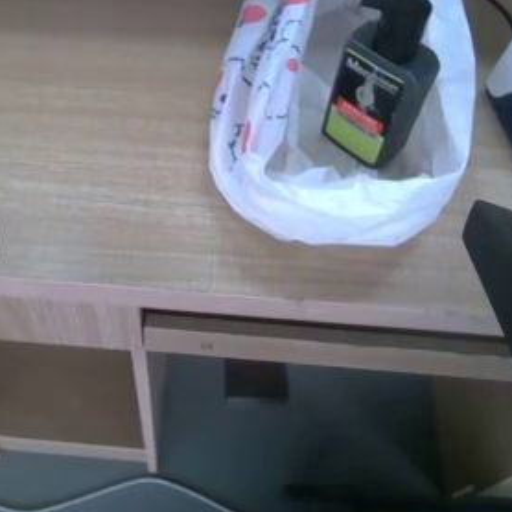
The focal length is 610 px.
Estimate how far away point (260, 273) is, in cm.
42.1
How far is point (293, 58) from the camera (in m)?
0.446
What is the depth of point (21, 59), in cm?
53.5
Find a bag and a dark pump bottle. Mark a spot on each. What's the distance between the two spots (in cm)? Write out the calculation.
Bag: at (301, 188), depth ≈ 37.7 cm
Dark pump bottle: at (389, 67), depth ≈ 40.5 cm
Difference in the image plane ≈ 10.6 cm
Depth difference = 40.5 - 37.7 = 2.8 cm
Distance = sqrt(difference in the image plane^2 + depth difference^2) = sqrt(10.6^2 + 2.8^2) = 11.0 cm
